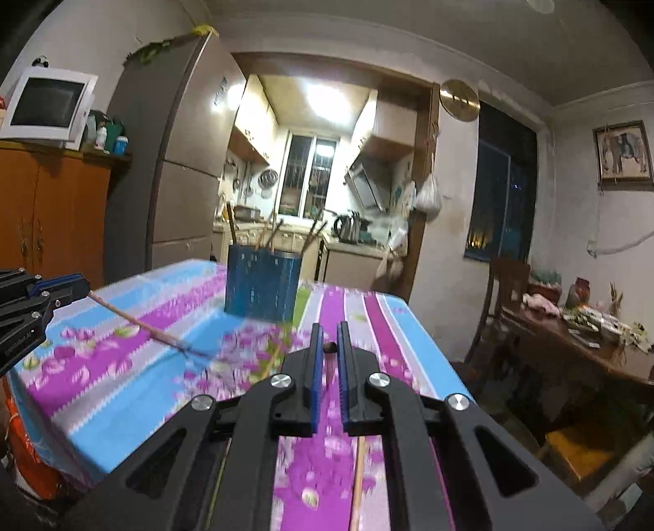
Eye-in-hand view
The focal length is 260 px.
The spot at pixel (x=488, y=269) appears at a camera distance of 66 inches.
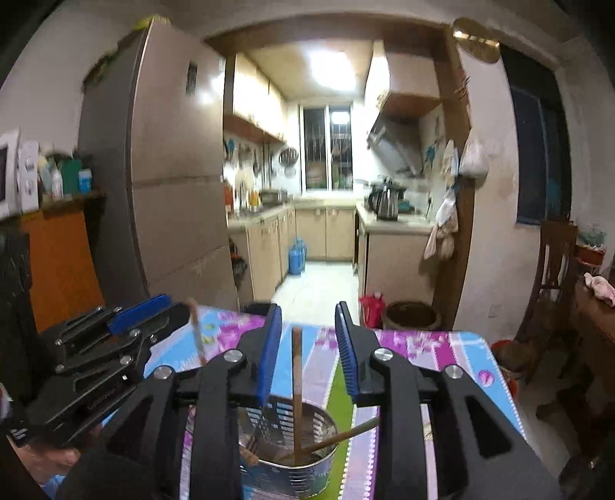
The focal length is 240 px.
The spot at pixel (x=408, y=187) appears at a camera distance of 88 inches.
